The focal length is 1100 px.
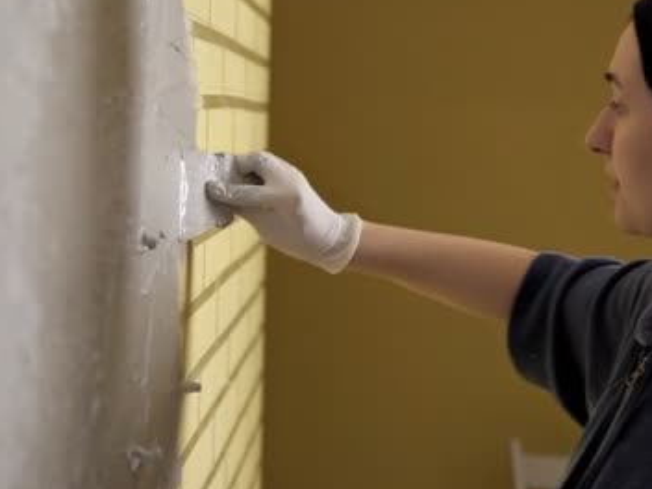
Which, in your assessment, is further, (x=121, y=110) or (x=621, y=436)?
(x=621, y=436)

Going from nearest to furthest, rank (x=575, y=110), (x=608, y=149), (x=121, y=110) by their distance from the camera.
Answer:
1. (x=121, y=110)
2. (x=608, y=149)
3. (x=575, y=110)

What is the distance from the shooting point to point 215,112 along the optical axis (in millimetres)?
1523

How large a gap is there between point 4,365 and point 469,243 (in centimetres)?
107

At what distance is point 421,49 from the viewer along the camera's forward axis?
2.93 m

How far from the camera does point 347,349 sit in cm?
300

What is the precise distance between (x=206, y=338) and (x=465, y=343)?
5.10ft

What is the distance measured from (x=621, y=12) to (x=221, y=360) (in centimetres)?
167

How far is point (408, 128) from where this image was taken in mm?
2950

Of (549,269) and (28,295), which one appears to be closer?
(28,295)

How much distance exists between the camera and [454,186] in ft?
9.67

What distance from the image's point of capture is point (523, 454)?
298 centimetres

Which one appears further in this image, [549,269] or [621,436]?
[549,269]

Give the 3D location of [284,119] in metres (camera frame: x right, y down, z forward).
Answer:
(-0.11, -0.34, 2.95)

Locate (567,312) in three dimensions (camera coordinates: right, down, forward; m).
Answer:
(0.33, 0.09, 1.54)

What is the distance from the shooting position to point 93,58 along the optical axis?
0.79 m

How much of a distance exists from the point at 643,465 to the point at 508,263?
0.52 metres

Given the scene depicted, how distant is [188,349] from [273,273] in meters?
1.64

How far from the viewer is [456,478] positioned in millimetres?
3007

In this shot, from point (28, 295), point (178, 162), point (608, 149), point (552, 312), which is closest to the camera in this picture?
point (28, 295)

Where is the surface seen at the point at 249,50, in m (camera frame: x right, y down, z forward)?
(-0.15, -0.38, 2.14)

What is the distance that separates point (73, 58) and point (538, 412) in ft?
8.04

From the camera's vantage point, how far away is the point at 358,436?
9.86 feet
